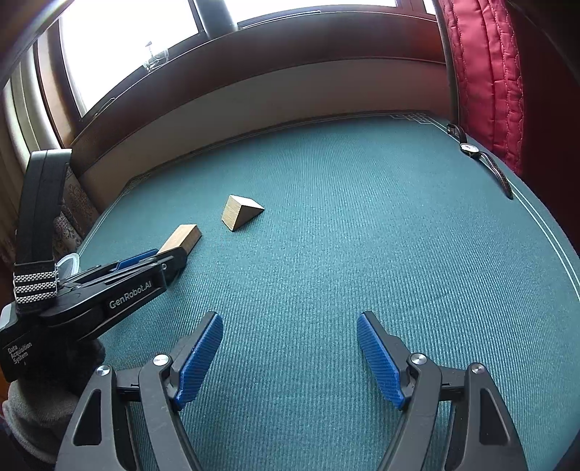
Compute the depth of the wristwatch at x=469, y=148 in camera coordinates. Use cm. 21 cm
Camera-to-spot at pixel x=177, y=121 range (cm)? 39 cm
what is distance of the spot at pixel x=238, y=332 to the camera
Use cm. 14 cm
What's the depth to the green table cloth at x=362, y=236 (cm)? 17 cm
Could you work out the distance between the green table cloth at x=362, y=236 and the wristwatch at x=469, y=148 (cm)? 24 cm
Can you measure the spot at pixel x=455, y=245 to the spot at pixel x=238, y=332 (cm)? 17 cm
Is the spot at pixel x=455, y=245 nearer to the camera than the spot at pixel x=443, y=336, or the other way round? the spot at pixel x=443, y=336
Is the spot at pixel x=258, y=205 out past 16 cm from the camera? Write 1 for yes and 0 for no. 1
